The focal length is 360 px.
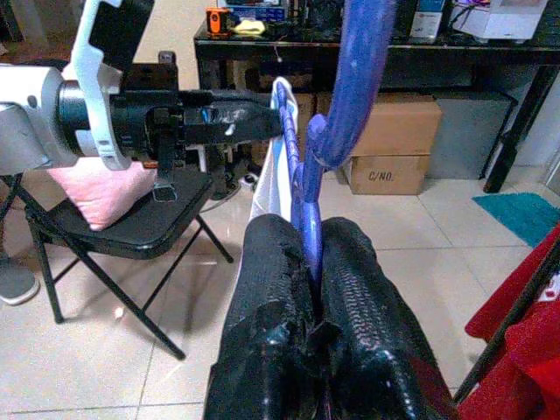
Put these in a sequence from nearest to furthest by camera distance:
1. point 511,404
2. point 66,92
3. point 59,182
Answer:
point 66,92 < point 511,404 < point 59,182

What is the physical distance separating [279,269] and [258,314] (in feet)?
0.038

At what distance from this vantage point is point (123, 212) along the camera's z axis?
882 mm

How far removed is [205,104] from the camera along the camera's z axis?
22.2 cm

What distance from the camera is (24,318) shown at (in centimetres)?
104.1

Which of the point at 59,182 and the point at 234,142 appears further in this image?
the point at 59,182

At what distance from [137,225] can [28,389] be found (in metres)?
0.497

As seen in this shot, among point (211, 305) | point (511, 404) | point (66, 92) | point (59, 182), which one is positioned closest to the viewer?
point (66, 92)

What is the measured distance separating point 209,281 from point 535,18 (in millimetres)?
1373

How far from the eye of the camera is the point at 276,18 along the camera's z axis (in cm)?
149.7

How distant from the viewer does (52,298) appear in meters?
0.995

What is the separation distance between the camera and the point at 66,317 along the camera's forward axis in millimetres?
1039

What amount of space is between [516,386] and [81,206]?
0.871m

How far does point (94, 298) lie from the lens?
1090mm

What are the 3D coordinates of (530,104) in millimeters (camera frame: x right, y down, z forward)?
(973, -390, 1375)

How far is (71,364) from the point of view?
92.7 cm

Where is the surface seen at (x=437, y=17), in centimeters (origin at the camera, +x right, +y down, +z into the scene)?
(57.1, -68.2, 128.6)

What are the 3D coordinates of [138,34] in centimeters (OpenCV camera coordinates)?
(-7.4, -8.9, 18.5)

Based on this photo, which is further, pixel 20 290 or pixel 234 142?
pixel 20 290

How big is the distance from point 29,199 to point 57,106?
757 mm

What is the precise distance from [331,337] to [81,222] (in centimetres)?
92.5

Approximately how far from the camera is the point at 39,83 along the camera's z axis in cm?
19.2

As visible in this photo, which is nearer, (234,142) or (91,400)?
(234,142)
